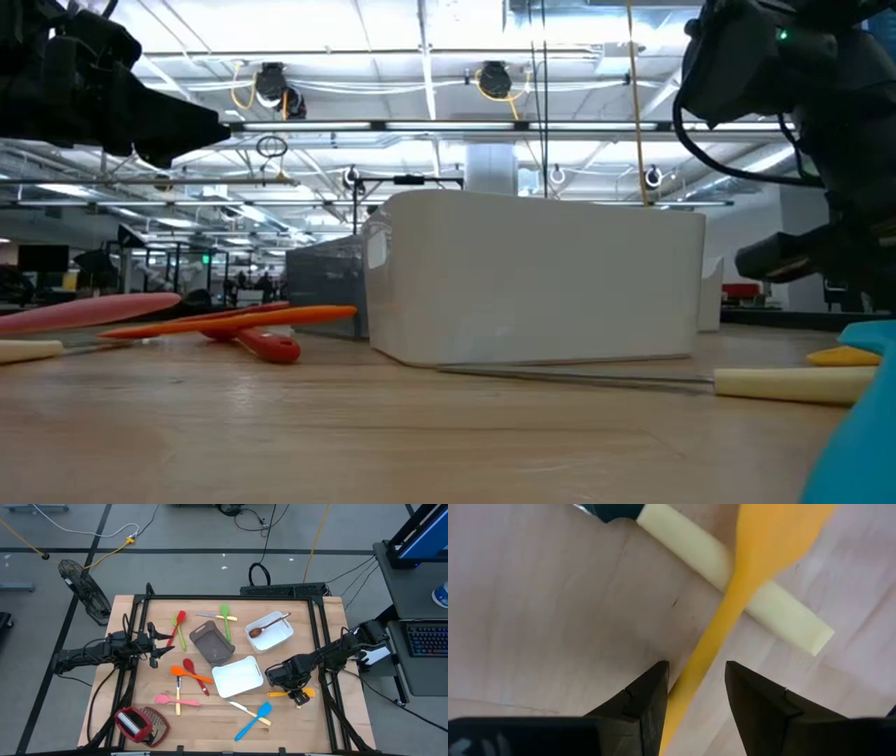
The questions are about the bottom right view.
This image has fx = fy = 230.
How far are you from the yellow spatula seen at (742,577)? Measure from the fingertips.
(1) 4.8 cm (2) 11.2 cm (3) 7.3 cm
1
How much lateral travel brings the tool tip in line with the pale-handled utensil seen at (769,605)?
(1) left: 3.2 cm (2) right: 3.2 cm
2
